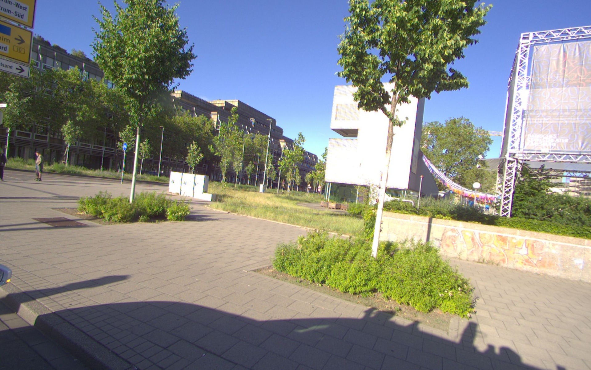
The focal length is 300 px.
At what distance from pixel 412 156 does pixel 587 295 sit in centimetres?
2748

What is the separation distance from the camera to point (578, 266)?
22.2ft

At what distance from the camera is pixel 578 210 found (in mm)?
12197

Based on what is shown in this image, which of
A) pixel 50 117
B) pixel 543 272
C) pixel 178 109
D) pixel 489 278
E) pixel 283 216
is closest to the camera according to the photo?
pixel 489 278

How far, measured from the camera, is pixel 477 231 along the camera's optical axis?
25.4ft

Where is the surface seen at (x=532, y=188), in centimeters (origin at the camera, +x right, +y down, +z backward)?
(1088, -21, -1400)

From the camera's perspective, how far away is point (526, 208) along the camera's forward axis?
1325 centimetres

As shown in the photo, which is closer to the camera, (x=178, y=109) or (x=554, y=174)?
(x=178, y=109)

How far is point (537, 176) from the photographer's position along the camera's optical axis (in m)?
14.4

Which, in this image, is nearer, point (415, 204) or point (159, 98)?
point (159, 98)

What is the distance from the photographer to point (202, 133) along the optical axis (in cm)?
7904

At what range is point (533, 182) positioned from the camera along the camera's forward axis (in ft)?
45.2

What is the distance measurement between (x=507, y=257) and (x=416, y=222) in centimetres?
223

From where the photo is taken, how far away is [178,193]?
19835mm

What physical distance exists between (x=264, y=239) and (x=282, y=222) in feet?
11.1

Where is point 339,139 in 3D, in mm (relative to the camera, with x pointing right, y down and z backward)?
(4912, -5997, -35364)

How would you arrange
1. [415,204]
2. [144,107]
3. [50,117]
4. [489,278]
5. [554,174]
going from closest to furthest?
1. [489,278]
2. [144,107]
3. [415,204]
4. [554,174]
5. [50,117]

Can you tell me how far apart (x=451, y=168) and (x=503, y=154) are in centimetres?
5548

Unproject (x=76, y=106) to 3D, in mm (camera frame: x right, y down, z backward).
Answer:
(-42963, -16363, -59320)

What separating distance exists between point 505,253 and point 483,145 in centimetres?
7042

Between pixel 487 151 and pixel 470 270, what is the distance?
75742mm

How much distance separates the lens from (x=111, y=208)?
770cm

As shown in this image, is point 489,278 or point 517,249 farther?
point 517,249
